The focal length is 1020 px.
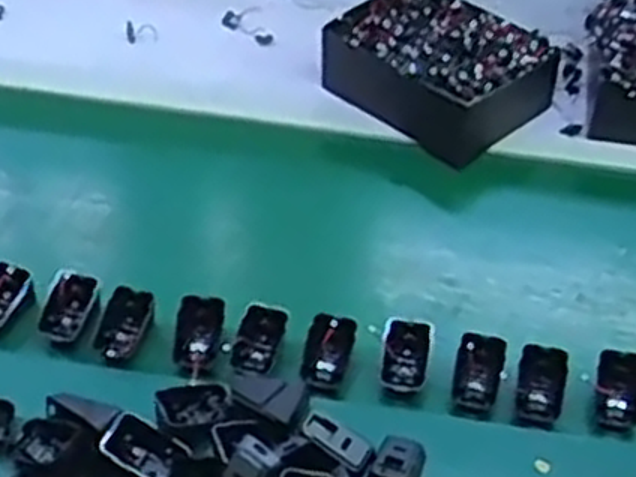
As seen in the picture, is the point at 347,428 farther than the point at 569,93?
No

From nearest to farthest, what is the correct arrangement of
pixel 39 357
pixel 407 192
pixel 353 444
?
pixel 353 444 → pixel 39 357 → pixel 407 192

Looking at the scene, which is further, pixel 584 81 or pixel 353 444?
pixel 584 81

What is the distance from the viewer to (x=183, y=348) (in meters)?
0.975

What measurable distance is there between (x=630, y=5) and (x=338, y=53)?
1.233 feet

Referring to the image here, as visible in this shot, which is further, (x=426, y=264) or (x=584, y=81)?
(x=584, y=81)

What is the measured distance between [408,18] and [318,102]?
0.526ft

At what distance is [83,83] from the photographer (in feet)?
4.221

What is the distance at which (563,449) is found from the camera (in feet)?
2.969

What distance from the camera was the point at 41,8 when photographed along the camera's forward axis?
54.77 inches

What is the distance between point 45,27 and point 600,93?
0.716m

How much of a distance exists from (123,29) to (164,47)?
0.223ft

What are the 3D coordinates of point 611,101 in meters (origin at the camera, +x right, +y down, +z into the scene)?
(0.339, -0.159, 1.169)

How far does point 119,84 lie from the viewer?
1.280m

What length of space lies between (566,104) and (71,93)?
605 millimetres

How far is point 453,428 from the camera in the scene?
3.010 feet

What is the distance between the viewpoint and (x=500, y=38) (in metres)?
1.229

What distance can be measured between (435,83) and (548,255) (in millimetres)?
252

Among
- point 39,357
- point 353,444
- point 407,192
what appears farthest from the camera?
point 407,192

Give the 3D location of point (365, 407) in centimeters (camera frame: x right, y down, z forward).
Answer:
(4.3, 15.5, 93.3)

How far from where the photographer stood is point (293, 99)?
4.258 feet

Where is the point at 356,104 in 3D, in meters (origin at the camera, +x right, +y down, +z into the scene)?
(0.047, -0.162, 1.247)

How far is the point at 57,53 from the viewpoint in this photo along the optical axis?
133.3cm
